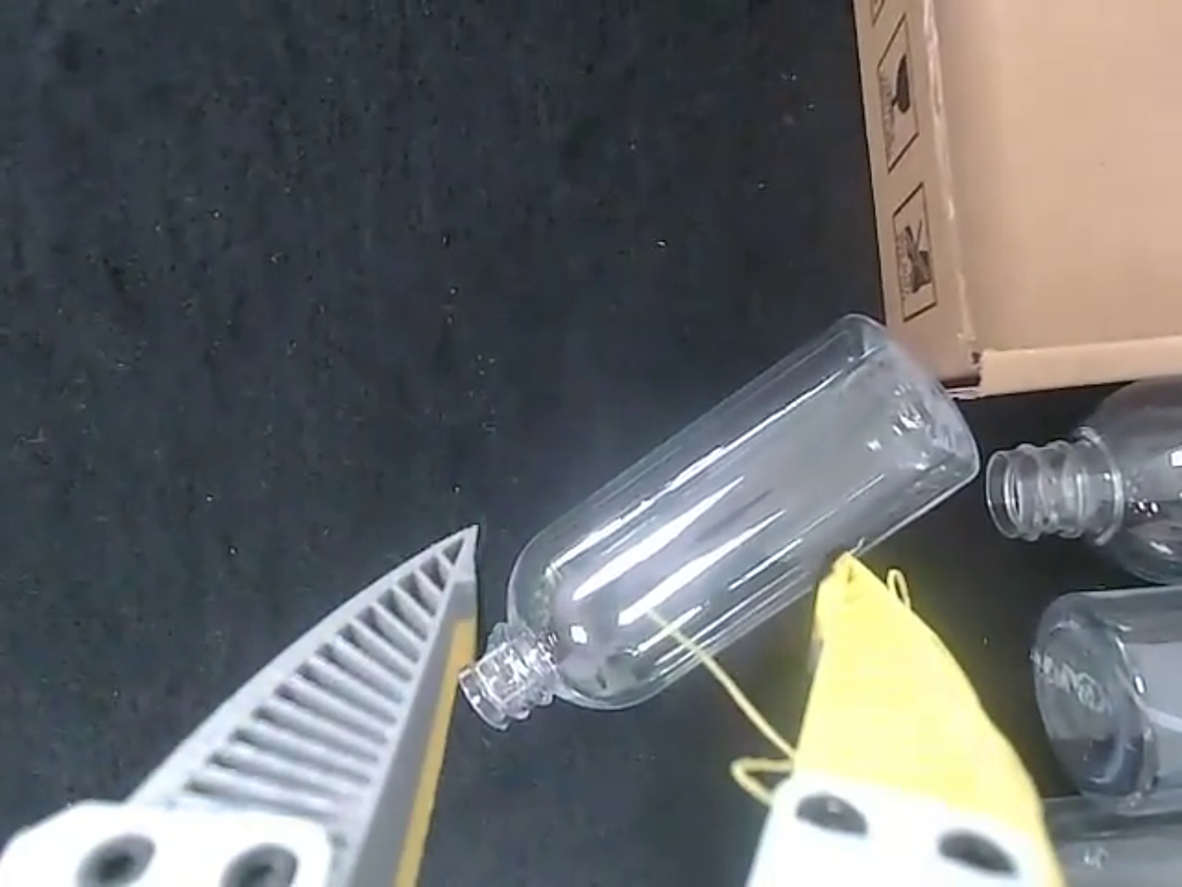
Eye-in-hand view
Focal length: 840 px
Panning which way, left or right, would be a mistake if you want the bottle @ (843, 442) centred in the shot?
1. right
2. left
2
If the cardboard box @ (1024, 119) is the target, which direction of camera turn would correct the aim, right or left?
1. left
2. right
2
